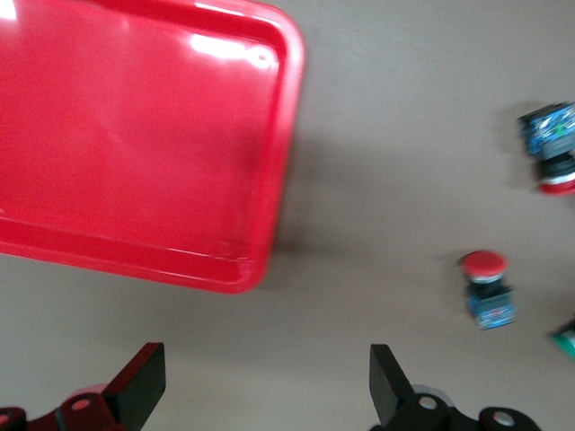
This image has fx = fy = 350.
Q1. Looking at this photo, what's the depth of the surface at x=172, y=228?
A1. 373 mm or so.

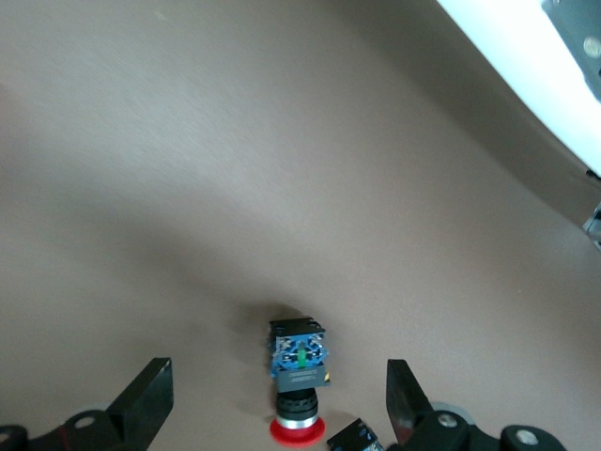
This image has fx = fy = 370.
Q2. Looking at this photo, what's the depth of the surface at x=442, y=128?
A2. 276 mm or so.

